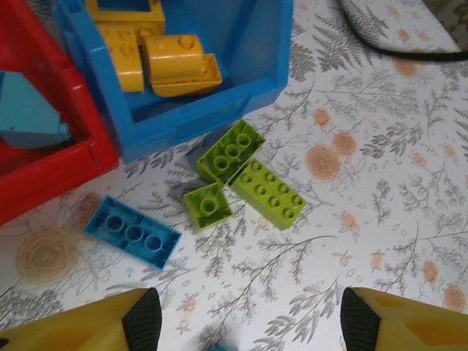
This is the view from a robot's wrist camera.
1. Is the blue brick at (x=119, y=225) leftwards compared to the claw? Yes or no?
Yes.
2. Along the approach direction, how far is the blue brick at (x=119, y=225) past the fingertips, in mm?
Approximately 129 mm.
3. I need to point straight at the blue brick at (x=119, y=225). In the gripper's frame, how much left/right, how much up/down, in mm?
Left 98 mm; down 56 mm.
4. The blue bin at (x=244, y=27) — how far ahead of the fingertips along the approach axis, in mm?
Approximately 245 mm.
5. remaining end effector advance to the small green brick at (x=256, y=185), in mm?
Approximately 183 mm.
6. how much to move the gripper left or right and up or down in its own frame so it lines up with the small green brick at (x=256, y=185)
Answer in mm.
Right 7 mm; down 48 mm.
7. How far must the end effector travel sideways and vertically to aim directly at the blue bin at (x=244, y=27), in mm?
Left 4 mm; up 78 mm.
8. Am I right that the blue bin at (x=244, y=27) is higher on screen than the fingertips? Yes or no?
Yes.
